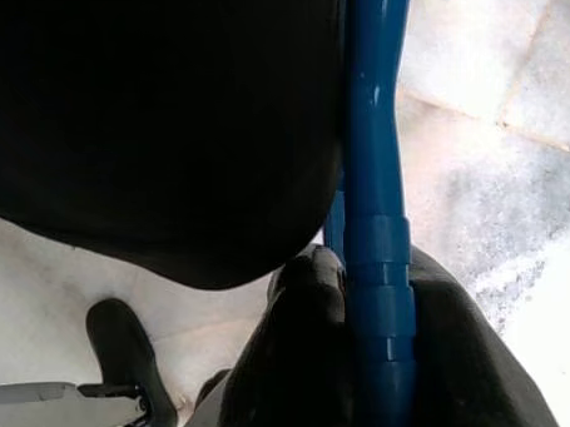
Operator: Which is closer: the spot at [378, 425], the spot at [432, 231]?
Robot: The spot at [378, 425].
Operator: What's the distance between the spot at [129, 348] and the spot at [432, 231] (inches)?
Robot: 15.5 in.
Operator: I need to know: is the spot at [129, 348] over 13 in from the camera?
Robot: Yes.
